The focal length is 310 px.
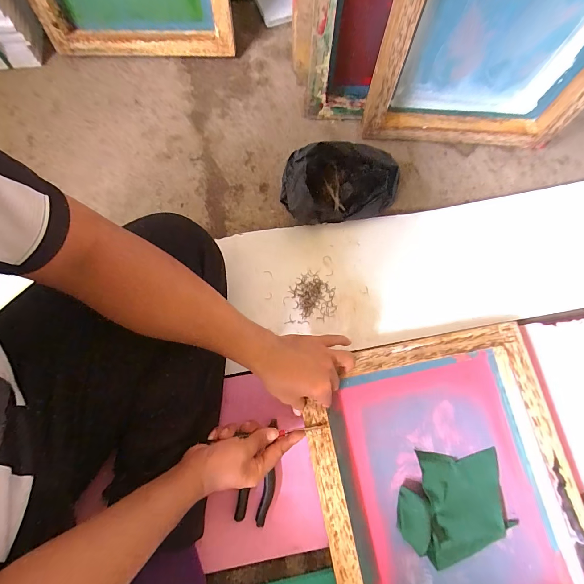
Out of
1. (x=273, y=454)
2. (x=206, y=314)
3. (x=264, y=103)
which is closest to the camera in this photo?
(x=206, y=314)

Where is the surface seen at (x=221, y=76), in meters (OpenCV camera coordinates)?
(-0.147, -0.451, 0.657)

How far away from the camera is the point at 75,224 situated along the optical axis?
311 mm

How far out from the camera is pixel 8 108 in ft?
2.004

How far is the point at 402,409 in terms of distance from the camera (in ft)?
1.690

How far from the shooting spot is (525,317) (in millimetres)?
540

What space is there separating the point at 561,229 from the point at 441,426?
16.80 inches

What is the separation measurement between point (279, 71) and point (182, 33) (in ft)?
0.665

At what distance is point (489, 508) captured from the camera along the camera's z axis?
47.0 centimetres

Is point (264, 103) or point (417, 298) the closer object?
point (417, 298)

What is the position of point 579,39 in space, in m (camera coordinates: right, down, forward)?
(0.419, -0.368, 0.457)

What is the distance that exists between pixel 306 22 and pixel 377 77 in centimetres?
15.5

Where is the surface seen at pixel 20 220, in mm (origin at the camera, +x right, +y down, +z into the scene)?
(-221, -58, 256)

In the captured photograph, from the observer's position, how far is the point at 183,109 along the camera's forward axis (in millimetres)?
638

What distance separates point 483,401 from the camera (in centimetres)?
52.0

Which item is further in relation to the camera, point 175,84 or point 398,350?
point 175,84

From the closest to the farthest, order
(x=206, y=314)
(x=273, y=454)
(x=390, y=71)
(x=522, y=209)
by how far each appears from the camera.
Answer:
(x=206, y=314), (x=273, y=454), (x=390, y=71), (x=522, y=209)

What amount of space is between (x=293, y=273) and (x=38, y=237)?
36.2cm

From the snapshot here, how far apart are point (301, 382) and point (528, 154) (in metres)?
0.618

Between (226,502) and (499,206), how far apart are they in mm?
686

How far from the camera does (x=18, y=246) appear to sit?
26.1cm

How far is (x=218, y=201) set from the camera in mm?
605

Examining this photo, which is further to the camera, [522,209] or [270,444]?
[522,209]
